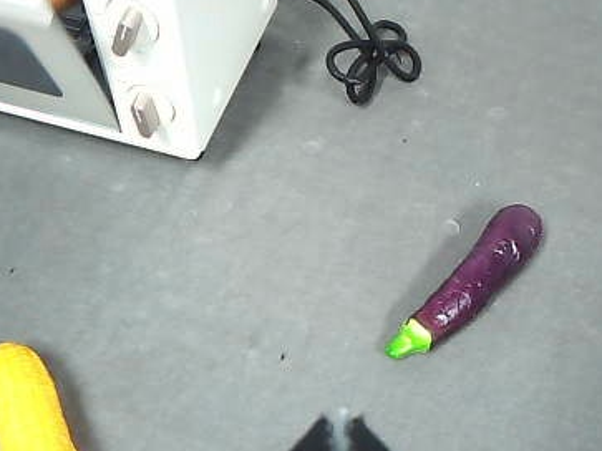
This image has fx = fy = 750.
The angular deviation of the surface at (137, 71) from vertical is 1°.
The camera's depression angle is 53°.
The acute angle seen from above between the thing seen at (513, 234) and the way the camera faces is 40°.
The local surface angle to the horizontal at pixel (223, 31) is 89°.
